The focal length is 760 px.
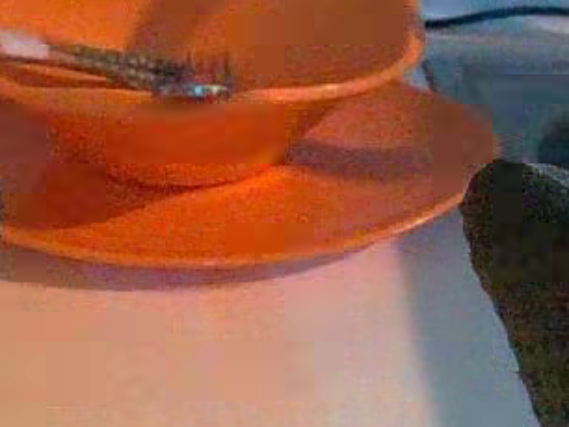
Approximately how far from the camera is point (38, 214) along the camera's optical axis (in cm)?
26.5

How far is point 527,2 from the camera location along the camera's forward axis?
1.610ft

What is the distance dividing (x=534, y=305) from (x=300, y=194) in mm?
209

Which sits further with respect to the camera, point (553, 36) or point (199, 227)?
point (553, 36)

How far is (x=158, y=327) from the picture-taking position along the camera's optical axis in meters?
0.235

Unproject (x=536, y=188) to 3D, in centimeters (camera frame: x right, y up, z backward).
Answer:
(2.9, 0.3, -9.3)

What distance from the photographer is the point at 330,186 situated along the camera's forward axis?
305 millimetres

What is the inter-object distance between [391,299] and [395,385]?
0.125ft

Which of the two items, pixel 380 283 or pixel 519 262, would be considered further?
pixel 380 283

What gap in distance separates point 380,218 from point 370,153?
0.055 meters

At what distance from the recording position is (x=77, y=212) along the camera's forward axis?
0.270 m

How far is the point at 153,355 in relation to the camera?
0.225 metres

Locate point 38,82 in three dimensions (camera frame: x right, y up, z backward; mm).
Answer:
(-96, 51, -284)

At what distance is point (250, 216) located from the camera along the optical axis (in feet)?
0.917

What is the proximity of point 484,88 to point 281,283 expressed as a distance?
0.703 ft

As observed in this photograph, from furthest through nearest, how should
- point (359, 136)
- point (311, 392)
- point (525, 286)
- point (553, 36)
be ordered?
1. point (553, 36)
2. point (359, 136)
3. point (311, 392)
4. point (525, 286)

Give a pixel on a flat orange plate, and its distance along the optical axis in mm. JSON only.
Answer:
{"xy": [317, 190], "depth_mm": 302}

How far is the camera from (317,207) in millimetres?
290

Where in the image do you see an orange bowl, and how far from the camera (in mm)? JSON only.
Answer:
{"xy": [194, 69], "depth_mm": 353}
